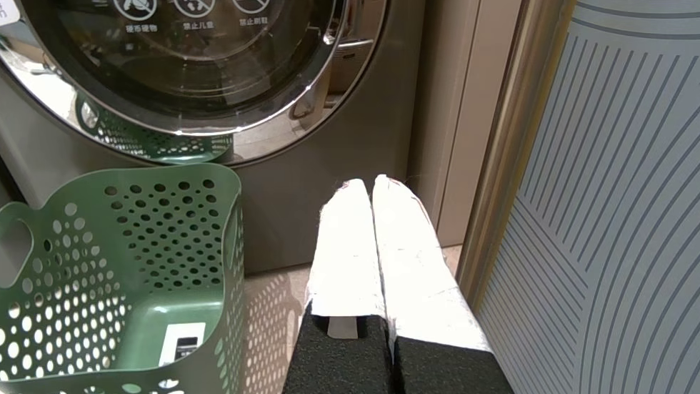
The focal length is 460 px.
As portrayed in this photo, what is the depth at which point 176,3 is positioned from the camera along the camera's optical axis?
59.8 centimetres

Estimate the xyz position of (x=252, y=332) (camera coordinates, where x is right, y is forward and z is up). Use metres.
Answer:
(-0.181, 0.837, -0.250)

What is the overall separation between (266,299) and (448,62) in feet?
1.796

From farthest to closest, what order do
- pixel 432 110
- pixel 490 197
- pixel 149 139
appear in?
pixel 432 110 → pixel 149 139 → pixel 490 197

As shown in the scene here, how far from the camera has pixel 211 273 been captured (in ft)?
2.836

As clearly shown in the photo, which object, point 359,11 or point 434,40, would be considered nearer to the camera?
point 359,11

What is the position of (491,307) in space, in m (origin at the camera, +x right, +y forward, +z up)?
(0.147, 0.485, -0.115)

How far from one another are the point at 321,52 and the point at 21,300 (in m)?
0.527

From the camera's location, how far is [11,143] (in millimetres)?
663

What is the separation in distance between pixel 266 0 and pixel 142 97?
22.5 cm

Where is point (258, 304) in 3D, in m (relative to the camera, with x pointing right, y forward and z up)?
(-0.180, 0.894, -0.211)

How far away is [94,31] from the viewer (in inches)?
23.33

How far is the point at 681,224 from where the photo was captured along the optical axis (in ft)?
0.974

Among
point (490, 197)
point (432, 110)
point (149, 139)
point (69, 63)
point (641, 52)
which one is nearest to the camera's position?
point (641, 52)

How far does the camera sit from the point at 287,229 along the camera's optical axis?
89.1 cm

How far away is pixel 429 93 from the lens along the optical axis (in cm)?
81.3

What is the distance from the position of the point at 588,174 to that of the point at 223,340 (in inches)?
16.69

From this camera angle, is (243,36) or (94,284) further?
(94,284)

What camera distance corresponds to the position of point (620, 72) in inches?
12.26

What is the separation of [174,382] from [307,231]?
462mm

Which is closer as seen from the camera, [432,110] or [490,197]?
[490,197]

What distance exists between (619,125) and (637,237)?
7.8cm

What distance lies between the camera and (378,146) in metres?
0.832
